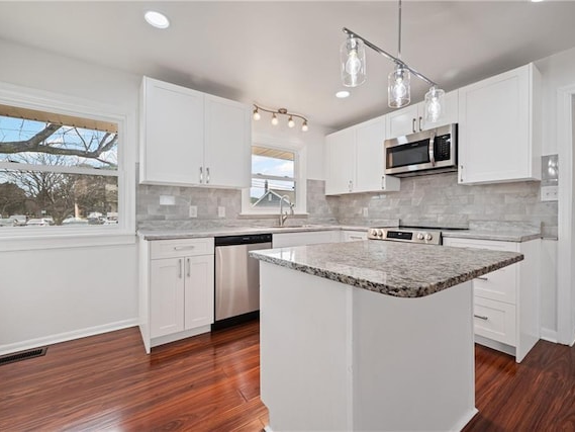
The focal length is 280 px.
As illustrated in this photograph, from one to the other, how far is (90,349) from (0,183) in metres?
1.50

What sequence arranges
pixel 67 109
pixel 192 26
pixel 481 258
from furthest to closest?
pixel 67 109 > pixel 192 26 > pixel 481 258

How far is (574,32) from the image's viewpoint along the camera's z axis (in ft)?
6.73

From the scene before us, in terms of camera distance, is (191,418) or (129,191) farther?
(129,191)

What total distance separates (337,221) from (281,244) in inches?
66.1

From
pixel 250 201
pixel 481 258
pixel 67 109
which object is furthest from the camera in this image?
pixel 250 201

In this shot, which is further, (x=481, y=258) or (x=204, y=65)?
(x=204, y=65)

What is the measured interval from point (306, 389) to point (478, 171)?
2.46 meters

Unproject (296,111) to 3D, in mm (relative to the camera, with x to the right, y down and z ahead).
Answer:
(120, -1360, 3642)

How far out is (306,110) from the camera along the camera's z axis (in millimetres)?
3602

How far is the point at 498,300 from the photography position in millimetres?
2163

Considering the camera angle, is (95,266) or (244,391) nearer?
(244,391)

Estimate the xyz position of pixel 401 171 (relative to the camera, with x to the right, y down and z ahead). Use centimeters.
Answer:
(128, -50, 313)

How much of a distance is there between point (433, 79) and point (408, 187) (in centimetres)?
122

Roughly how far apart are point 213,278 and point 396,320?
186cm

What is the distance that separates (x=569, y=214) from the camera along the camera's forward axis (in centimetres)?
225

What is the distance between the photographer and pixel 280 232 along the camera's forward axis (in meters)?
2.94

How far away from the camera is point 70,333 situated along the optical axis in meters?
2.42

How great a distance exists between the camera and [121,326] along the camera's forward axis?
2.66 metres

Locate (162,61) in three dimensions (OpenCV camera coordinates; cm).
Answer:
(-110, -135, 245)

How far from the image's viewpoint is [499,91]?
93.8 inches

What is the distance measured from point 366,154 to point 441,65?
1267 mm

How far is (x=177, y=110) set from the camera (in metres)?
2.60
